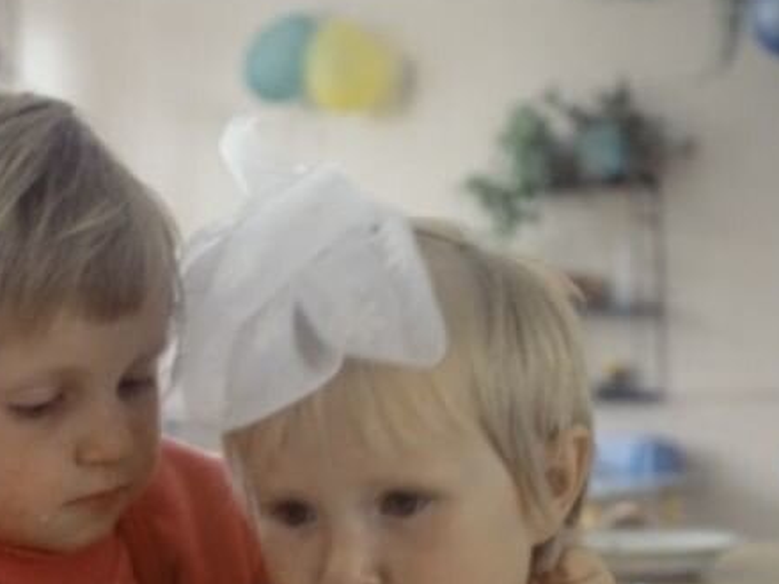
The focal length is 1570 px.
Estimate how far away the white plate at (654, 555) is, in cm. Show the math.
Edges: (589, 543), (738, 543)
Physical size ≈ 20.2 cm
Apparent size = 738 - 589 = 149 px
Distance = focal length * physical size / apparent size = 1570 * 20.2 / 149 = 212.8 cm
